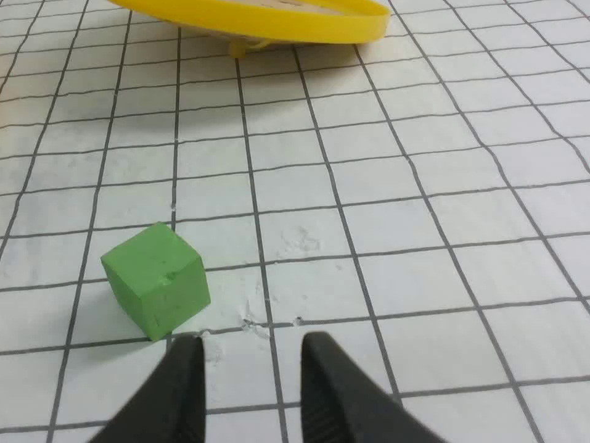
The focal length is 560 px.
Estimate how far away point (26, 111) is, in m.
0.421
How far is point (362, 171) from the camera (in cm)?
33.6
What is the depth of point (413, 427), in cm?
7.1
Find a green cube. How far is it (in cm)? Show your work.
Location: (156, 280)
Opposite edges: (129, 238), (188, 319)
Apparent size = √((188 − 129)² + (319 − 238)²) = 100 px
True size ≈ 4.7 cm
Distance from the camera = focal length × true size ÷ apparent size = 560 × 4.7 ÷ 100 = 26.3 cm
